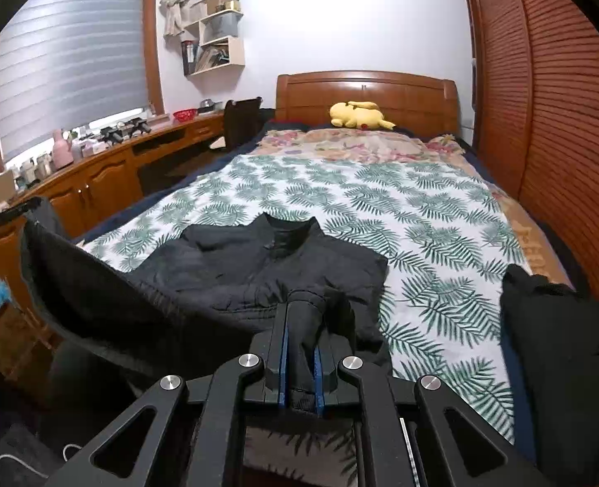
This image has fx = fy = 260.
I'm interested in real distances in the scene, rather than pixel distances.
d(pixel (317,178), pixel (482,171))	862 mm
distance camera to pixel (317,178)	964 mm
which farther pixel (488,258) vs pixel (422,164)	pixel (422,164)
pixel (114,121) camera range	1411 mm
distance between pixel (114,121) and pixel (488,258)	2290 mm
pixel (154,443) depth	38 mm
pixel (482,171) or pixel (461,334) nearer camera	pixel (461,334)
distance from pixel (461,334) to pixel (422,164)	915 mm
